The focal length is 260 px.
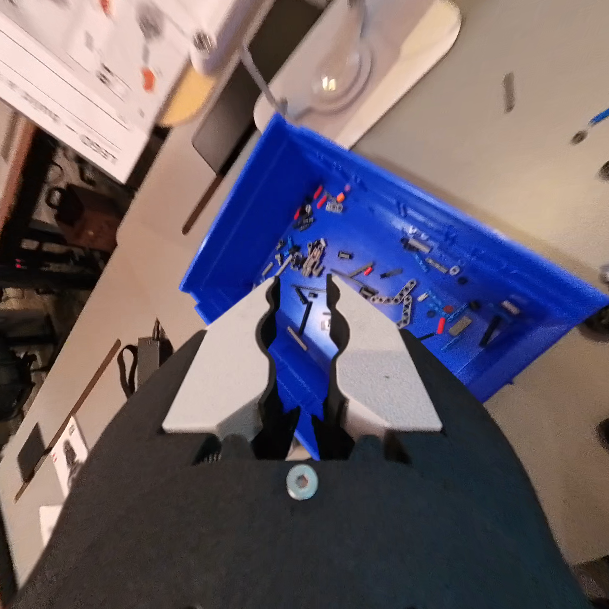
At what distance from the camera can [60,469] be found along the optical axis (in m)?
0.708

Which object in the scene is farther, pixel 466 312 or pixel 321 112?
pixel 321 112

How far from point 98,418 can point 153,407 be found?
751 mm

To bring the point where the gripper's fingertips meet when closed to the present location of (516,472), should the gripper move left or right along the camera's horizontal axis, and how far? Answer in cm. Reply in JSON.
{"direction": "right", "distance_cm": 4.5}

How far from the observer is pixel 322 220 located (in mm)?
323

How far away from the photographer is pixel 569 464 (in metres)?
0.215

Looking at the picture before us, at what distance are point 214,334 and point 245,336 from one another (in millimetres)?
11

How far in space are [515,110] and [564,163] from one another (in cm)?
6.7

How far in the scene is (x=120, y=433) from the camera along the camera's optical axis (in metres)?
0.061

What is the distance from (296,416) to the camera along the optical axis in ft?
0.398

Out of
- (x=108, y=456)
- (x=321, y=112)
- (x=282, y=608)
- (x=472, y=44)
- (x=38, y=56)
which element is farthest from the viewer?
(x=321, y=112)

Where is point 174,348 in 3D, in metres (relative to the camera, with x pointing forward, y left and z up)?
(0.457, 0.233, -0.078)

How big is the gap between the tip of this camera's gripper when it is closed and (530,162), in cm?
24.6

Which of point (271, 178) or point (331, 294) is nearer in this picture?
point (331, 294)

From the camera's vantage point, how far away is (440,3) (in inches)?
10.38

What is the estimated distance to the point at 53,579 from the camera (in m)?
0.041

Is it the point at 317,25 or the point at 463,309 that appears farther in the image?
the point at 317,25

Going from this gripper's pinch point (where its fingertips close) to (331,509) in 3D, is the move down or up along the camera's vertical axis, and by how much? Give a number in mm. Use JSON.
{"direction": "down", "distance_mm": 52}

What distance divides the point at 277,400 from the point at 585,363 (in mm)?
275

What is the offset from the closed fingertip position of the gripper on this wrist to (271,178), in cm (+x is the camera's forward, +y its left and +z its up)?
(12.8, 3.6, 12.3)

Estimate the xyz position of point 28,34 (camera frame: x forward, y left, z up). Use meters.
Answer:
(0.177, 0.191, 0.187)

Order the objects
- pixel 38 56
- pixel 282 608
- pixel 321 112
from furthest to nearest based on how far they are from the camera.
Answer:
pixel 321 112 > pixel 38 56 > pixel 282 608

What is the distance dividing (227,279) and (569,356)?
1.162 feet

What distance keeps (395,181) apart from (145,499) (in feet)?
0.690

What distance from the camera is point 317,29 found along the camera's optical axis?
1.076 feet

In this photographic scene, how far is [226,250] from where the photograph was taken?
0.302 m

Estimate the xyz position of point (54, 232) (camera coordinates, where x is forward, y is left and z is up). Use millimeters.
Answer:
(1841, 1805, 522)
